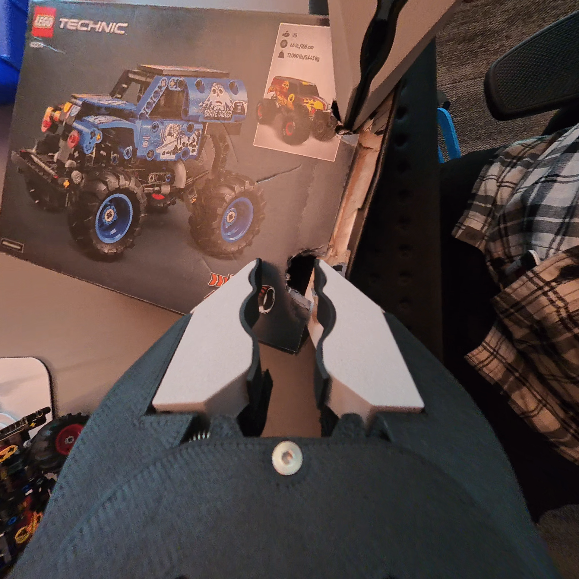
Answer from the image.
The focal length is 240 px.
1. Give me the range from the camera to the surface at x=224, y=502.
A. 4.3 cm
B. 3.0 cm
A
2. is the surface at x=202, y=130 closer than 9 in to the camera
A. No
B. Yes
B
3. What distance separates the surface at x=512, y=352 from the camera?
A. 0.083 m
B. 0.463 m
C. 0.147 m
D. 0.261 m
D
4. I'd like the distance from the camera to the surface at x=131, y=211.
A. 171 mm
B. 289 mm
A
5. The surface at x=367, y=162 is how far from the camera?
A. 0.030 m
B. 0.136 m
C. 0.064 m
B
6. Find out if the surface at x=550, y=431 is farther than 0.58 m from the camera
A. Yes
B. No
B
